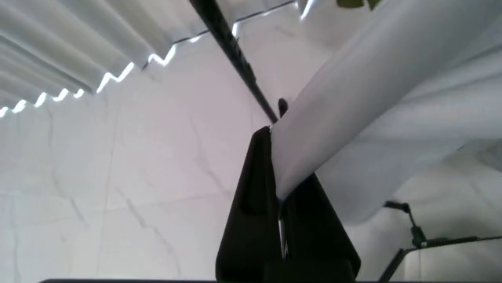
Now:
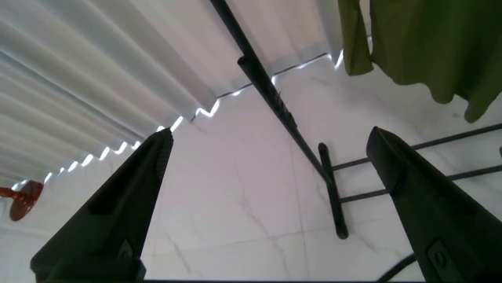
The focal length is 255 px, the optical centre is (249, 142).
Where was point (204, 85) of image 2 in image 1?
[157, 27]
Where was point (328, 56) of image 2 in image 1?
[294, 4]
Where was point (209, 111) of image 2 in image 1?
[163, 58]
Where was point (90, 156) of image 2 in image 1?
[23, 102]
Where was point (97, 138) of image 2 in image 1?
[31, 83]
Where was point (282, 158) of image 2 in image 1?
[241, 113]
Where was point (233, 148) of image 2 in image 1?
[190, 101]
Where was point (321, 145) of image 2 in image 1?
[281, 100]
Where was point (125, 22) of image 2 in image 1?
out of view
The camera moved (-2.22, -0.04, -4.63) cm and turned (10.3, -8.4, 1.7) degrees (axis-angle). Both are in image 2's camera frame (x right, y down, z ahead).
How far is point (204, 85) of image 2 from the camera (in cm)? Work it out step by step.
Same point in image 1: (157, 27)
Lens distortion: small
With the camera's turn undone = (157, 27) rotated by (-10.3, 8.4, -1.7) degrees = (199, 84)
Disparity in x = 199 - 204 = -5 px, too small to triangulate
Depth by eye: about 152.6 cm
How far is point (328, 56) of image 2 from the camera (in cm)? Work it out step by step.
Same point in image 1: (294, 4)
Lens distortion: small
With the camera's turn undone = (294, 4) rotated by (-10.3, 8.4, -1.7) degrees = (325, 53)
Disparity in x = 325 - 328 = -3 px, too small to triangulate
Depth by eye: about 138.1 cm
